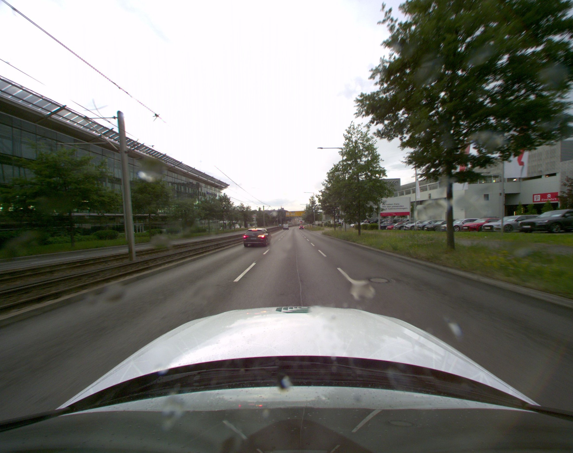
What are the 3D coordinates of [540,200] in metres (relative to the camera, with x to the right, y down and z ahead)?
(60.19, -5.96, 51.62)

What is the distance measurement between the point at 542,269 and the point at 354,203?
58.2ft

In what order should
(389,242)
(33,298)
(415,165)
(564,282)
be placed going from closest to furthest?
(564,282) → (33,298) → (415,165) → (389,242)

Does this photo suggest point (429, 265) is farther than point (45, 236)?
No

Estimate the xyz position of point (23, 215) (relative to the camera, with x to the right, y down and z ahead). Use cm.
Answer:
(-2369, -84, 1903)

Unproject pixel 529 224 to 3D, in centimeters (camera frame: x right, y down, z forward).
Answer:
(1788, -8, 1607)

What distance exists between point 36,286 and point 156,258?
5.23m

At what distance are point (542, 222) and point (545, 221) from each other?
22 cm

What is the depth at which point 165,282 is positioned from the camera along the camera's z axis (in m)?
5.92

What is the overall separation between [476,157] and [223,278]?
987 cm

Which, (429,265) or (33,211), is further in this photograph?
(33,211)

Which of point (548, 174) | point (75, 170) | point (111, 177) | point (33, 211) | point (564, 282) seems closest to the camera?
point (564, 282)

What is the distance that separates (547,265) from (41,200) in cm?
3016

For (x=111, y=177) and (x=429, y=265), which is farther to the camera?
(x=111, y=177)

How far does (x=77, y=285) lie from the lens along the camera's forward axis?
21.4 feet

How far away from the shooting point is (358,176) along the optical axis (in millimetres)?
21028

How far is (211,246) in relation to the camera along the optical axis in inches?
742

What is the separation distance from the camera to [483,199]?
55.9 m

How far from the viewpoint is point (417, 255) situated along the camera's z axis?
29.5ft

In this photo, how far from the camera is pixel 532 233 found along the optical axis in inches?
556

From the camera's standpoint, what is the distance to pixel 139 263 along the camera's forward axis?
10.1 m

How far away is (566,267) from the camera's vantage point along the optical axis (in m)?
4.92

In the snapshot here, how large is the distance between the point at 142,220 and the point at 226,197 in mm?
25362
